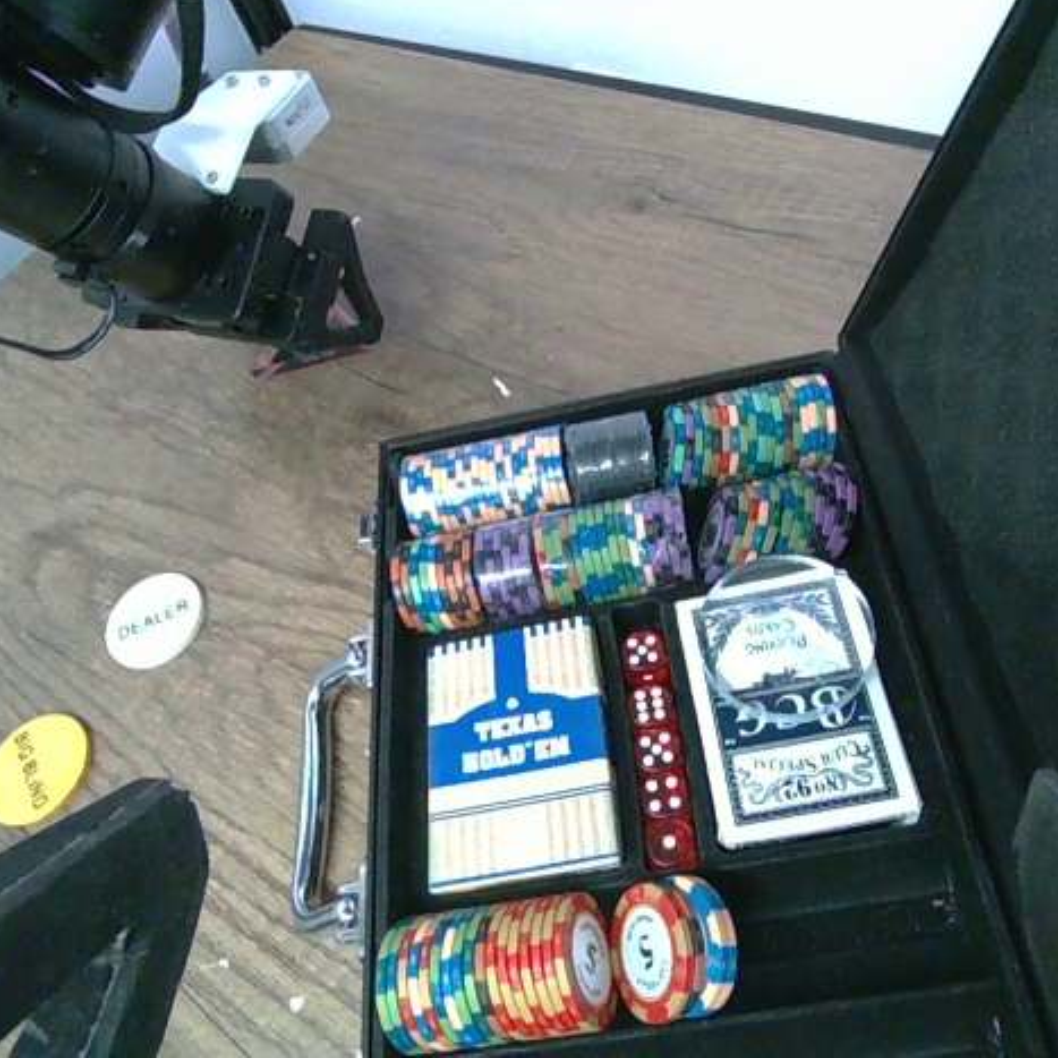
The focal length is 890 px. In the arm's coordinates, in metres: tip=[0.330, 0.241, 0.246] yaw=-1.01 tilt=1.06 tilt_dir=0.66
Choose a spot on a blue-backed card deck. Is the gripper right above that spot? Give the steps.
Blue-backed card deck: pixel (791, 649)
Where the gripper would land: (728, 1022)
Error right in the picture ≈ 0.031 m
Error up in the picture ≈ 0.114 m
Picture right, in the arm's axes = (cos(yaw), sin(yaw)) = (cos(-1.01), sin(-1.01)) = (0.532, -0.847)
Picture up, in the arm's axes = (-sin(yaw), cos(yaw)) = (0.847, 0.532)
Move = error right · picture right + error up · picture up = 0.031 · (0.532, -0.847) + 0.114 · (0.847, 0.532) = (0.113, 0.034) m
New position = tip + move = (0.330, 0.241) + (0.113, 0.034) = (0.443, 0.275) m
Distance to move = √(0.113² + 0.034²) = 0.118 m
Lined up (within 0.02 m)? 0.118 ≥ 0.02, so no
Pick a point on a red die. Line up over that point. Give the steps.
Red die: pixel (646, 655)
Where the gripper would land: (728, 1022)
Error right in the picture ≈ -0.021 m
Error up in the picture ≈ 0.121 m
Picture right, in the arm's axes = (cos(yaw), sin(yaw)) = (cos(-1.01), sin(-1.01)) = (0.532, -0.847)
Picture up, in the arm's axes = (-sin(yaw), cos(yaw)) = (0.847, 0.532)
Move = error right · picture right + error up · picture up = -0.021 · (0.532, -0.847) + 0.121 · (0.847, 0.532) = (0.091, 0.082) m
New position = tip + move = (0.330, 0.241) + (0.091, 0.082) = (0.421, 0.323) m
Distance to move = √(0.091² + 0.082²) = 0.122 m
Lined up before the move (within 0.02 m)? 0.122 ≥ 0.02, so no
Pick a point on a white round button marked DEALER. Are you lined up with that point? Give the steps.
White round button marked DEALER: pixel (157, 617)
Where the gripper would land: (728, 1022)
Error right in the picture ≈ -0.251 m
Error up in the picture ≈ 0.168 m
Picture right, in the arm's axes = (cos(yaw), sin(yaw)) = (cos(-1.01), sin(-1.01)) = (0.532, -0.847)
Picture up, in the arm's axes = (-sin(yaw), cos(yaw)) = (0.847, 0.532)
Move = error right · picture right + error up · picture up = -0.251 · (0.532, -0.847) + 0.168 · (0.847, 0.532) = (0.009, 0.302) m
New position = tip + move = (0.330, 0.241) + (0.009, 0.302) = (0.339, 0.543) m
Distance to move = √(0.009² + 0.302²) = 0.302 m
Lined up (within 0.02 m)? 0.302 ≥ 0.02, so no
